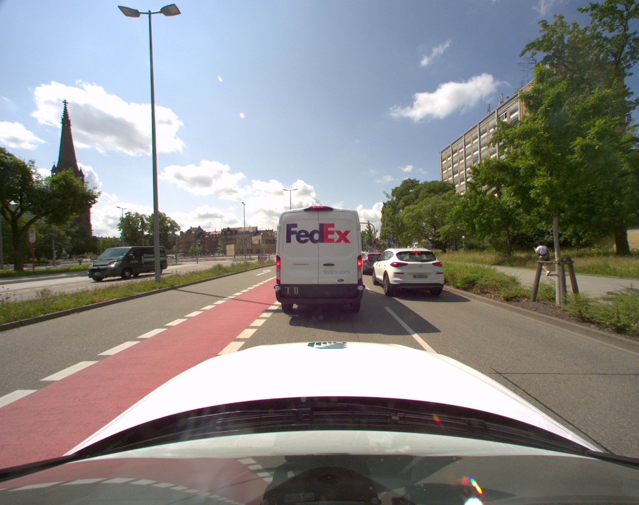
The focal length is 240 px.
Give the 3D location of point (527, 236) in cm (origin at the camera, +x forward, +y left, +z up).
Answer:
(2639, -2247, 157)

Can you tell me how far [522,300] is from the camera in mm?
6455

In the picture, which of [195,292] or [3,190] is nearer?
[195,292]

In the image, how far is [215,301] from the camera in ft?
24.9

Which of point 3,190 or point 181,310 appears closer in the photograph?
point 181,310

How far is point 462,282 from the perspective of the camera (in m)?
8.78

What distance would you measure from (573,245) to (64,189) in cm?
5003

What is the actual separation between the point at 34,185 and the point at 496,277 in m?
36.4

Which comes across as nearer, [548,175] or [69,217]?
[548,175]

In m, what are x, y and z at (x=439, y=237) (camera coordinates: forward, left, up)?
(28.26, -13.70, 1.58)

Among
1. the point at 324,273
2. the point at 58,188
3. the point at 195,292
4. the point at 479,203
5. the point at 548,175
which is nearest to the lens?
the point at 324,273

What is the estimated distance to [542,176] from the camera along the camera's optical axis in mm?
5917

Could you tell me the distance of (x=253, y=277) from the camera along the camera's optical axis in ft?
47.9

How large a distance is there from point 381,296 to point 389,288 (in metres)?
0.40

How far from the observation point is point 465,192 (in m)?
18.6

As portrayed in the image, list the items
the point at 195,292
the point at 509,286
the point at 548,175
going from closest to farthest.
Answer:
the point at 548,175 < the point at 509,286 < the point at 195,292

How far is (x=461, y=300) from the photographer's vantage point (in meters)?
7.27

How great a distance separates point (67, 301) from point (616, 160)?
13949mm

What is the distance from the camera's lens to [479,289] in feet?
26.1

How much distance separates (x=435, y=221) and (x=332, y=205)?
29.8 m

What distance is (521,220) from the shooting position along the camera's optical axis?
15.8m

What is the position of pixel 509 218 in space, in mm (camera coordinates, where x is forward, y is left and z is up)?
(18884, -14641, 2541)

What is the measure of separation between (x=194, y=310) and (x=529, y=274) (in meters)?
14.3
